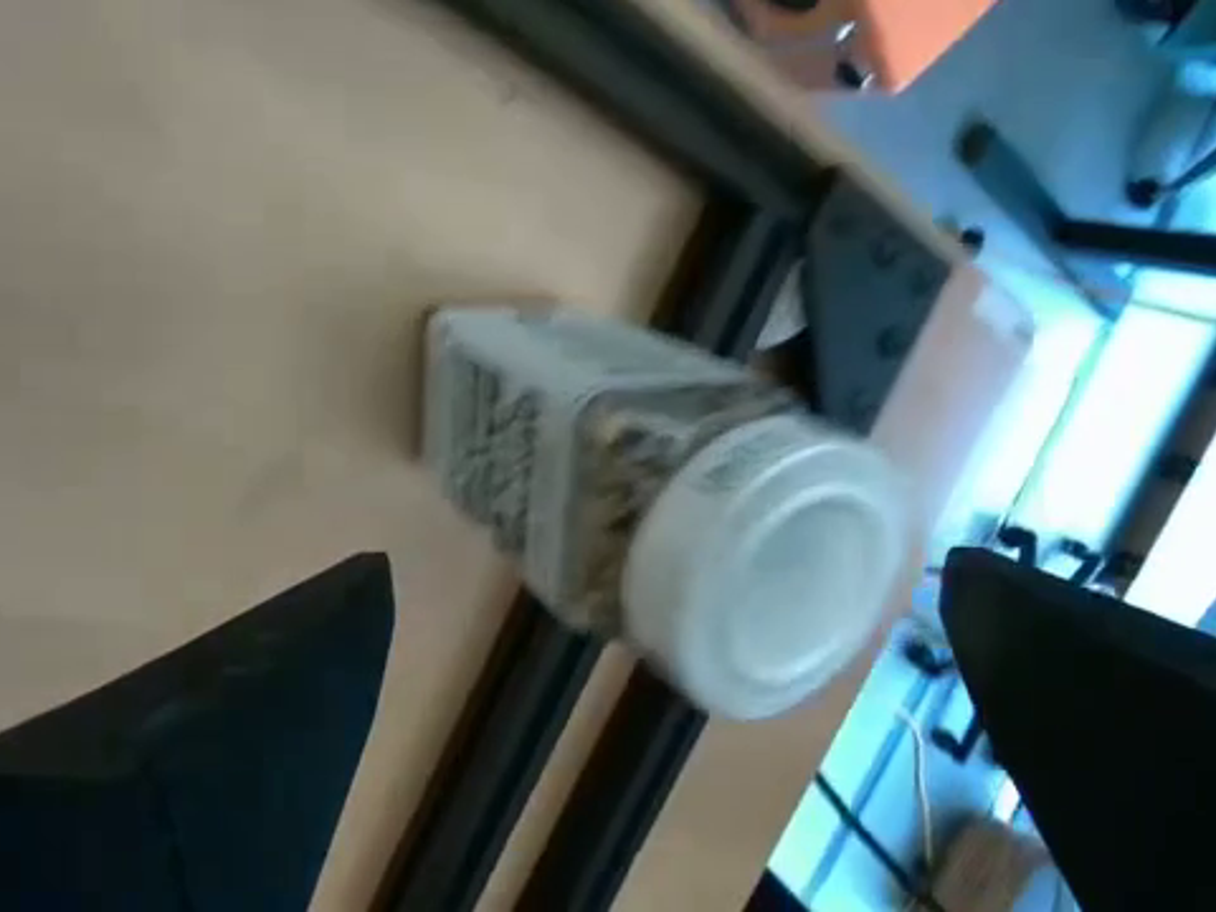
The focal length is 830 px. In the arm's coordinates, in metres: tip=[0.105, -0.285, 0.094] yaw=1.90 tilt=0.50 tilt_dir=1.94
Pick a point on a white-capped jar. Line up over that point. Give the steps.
White-capped jar: at (697, 518)
Going straight down, the gripper lands at: (571, 525)
Offset right in the picture ≈ 0.010 m
Offset up in the picture ≈ 0.006 m
Picture right, in the arm's axes = (cos(yaw), sin(yaw)) = (cos(1.90), sin(1.90)) = (-0.323, 0.946)
Picture up, in the arm's axes = (-sin(yaw), cos(yaw)) = (-0.946, -0.323)
Move = offset right · picture right + offset up · picture up = 0.010 · (-0.323, 0.946) + 0.006 · (-0.946, -0.323) = (-0.009, 0.008) m
Goal = tip + move = (0.105, -0.285) + (-0.009, 0.008) = (0.096, -0.277) m
Length of the move = √((-0.009)² + 0.008²) = 0.012 m
Lined up already (within 0.02 m)? 0.012 < 0.02, so yes
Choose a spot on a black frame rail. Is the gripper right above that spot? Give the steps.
Black frame rail: at (786, 216)
Going straight down, the gripper lands at: (571, 525)
Offset right in the picture ≈ 0.098 m
Offset up in the picture ≈ 0.042 m
Picture right, in the arm's axes = (cos(yaw), sin(yaw)) = (cos(1.90), sin(1.90)) = (-0.323, 0.946)
Picture up, in the arm's axes = (-sin(yaw), cos(yaw)) = (-0.946, -0.323)
Move = offset right · picture right + offset up · picture up = 0.098 · (-0.323, 0.946) + 0.042 · (-0.946, -0.323) = (-0.071, 0.079) m
Goal = tip + move = (0.105, -0.285) + (-0.071, 0.079) = (0.034, -0.206) m
Length of the move = √((-0.071)² + 0.079²) = 0.106 m
Lined up (within 0.02 m)? 0.106 ≥ 0.02, so no
